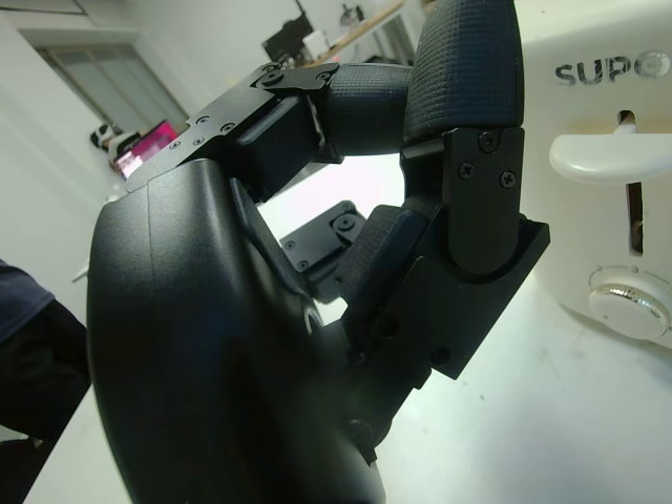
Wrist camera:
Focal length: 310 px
> How far is the spot at pixel x=651, y=433 from the round knob at pixel x=628, y=306? I need it in centimeters.
about 5 centimeters
> How far apart, point to point, are the lever at pixel x=614, y=159 and the spot at pixel x=511, y=347? I need it in centimeters.
about 12 centimeters
> I'm trying to figure out if the round knob at pixel x=628, y=306 or the spot at pixel x=66, y=284 is closer to the camera. Which?
the round knob at pixel x=628, y=306
> which one is more distant the spot at pixel x=534, y=182 or the spot at pixel x=593, y=19
the spot at pixel x=534, y=182
> Quick one: depth of the lever at pixel x=614, y=159? I need it in centimeters.
about 8 centimeters
> Would the spot at pixel x=581, y=48 be farther from the viewpoint than the spot at pixel x=511, y=347? Answer yes or no.
no
